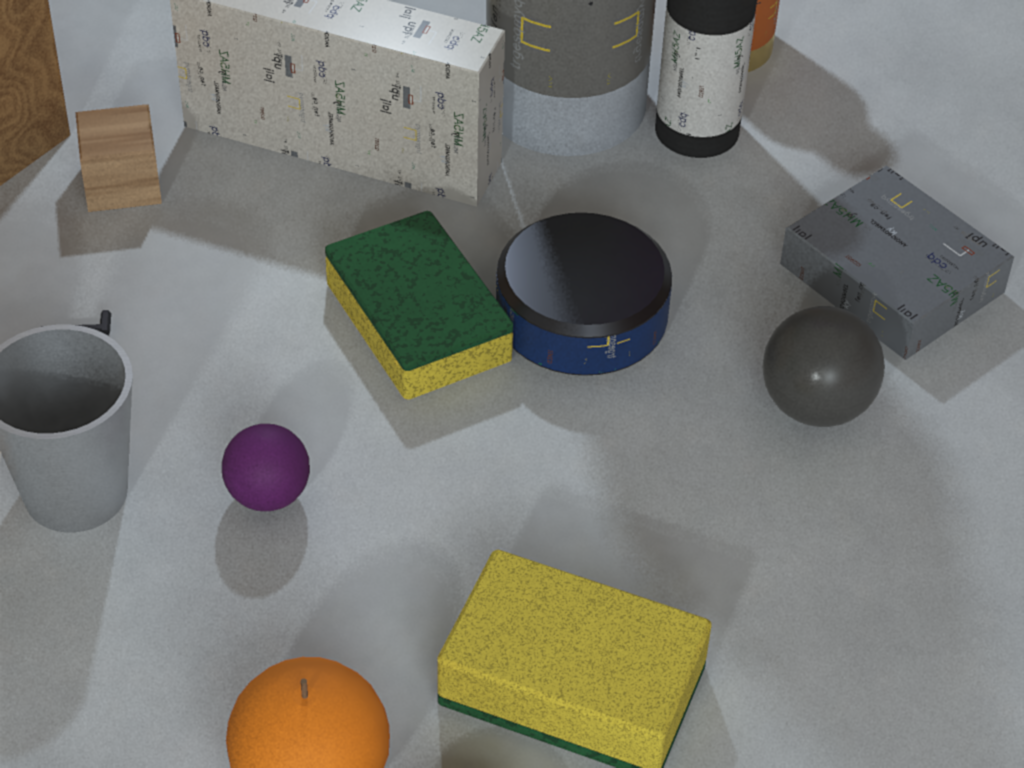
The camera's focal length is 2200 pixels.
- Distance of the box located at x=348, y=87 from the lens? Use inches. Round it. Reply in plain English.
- The camera is 44 inches from the box located at x=348, y=87.
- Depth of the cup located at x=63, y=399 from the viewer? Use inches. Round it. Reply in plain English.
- 39 inches.
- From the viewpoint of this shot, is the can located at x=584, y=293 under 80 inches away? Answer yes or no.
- yes
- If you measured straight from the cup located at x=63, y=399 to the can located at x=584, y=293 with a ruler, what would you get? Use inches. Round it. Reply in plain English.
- Around 10 inches, point to point.
